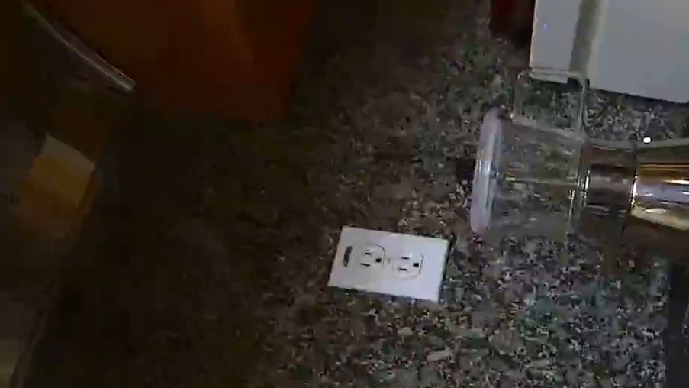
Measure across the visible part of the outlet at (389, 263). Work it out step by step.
Real size ≈ 11.3 cm
Edges: (334, 255), (443, 271)
Size in the image = √((443 - 334)² + (271 - 255)²) = 110 px
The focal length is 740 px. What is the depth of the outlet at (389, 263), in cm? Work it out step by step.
Depth = focal length · real size / size in the image = 740 · 11.3 / 110 = 76.0 cm
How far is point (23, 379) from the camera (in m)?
0.67
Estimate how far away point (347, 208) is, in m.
0.78
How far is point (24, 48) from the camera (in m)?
0.69
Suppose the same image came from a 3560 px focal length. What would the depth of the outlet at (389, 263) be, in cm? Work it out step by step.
Depth = focal length · real size / size in the image = 3560 · 11.3 / 110 = 365.7 cm
